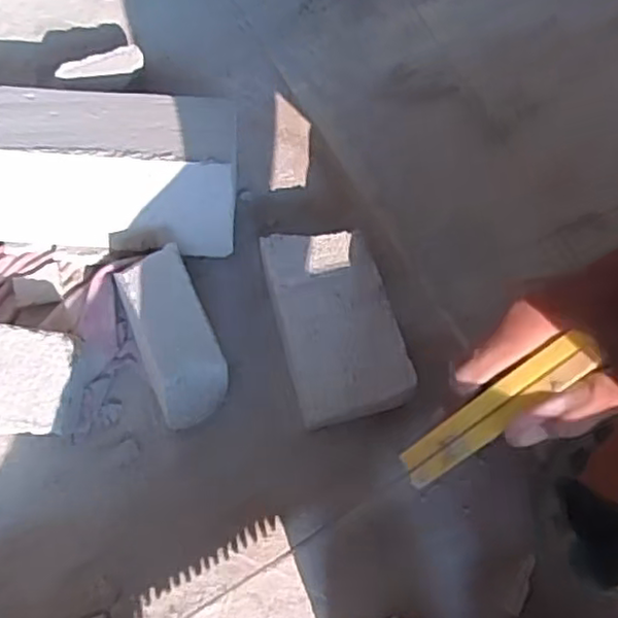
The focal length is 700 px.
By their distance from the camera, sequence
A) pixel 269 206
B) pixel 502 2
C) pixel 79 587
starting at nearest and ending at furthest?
pixel 79 587 < pixel 269 206 < pixel 502 2

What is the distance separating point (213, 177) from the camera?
17.67 inches

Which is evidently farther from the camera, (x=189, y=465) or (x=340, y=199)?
(x=340, y=199)

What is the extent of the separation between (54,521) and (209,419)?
0.122 metres

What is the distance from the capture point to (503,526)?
47.6 cm

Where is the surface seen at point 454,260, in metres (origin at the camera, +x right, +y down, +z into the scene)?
(0.112, -0.039, 0.552)

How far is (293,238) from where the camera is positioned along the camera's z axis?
48.8cm

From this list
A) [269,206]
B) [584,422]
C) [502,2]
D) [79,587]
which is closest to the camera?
[584,422]

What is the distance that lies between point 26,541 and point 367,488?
228 millimetres

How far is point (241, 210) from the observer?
546 mm

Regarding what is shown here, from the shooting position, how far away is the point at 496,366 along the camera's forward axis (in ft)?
1.253

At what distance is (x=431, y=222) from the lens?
1.844 feet

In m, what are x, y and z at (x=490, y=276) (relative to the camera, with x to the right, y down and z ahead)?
(0.137, -0.026, 0.545)

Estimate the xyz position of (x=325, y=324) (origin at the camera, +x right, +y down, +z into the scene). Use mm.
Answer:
(10, 10, 471)

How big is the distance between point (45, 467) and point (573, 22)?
0.574 m

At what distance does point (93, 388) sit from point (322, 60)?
13.62 inches

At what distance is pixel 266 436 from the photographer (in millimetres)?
472

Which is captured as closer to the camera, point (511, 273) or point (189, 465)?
point (189, 465)

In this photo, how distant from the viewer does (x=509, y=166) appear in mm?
588

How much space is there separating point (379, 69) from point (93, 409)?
377mm

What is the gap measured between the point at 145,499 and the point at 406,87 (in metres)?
0.398

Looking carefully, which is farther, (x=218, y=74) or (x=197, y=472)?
(x=218, y=74)

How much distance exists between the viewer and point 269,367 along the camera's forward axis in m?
0.500
